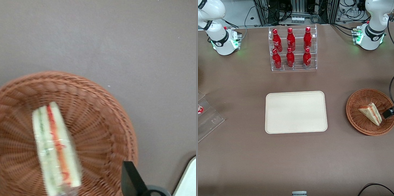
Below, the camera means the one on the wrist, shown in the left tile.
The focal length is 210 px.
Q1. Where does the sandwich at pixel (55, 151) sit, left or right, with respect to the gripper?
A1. left

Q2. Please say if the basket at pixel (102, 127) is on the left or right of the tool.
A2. right

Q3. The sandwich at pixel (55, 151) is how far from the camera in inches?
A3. 12.4

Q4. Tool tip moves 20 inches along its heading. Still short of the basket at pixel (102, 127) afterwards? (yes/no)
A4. no

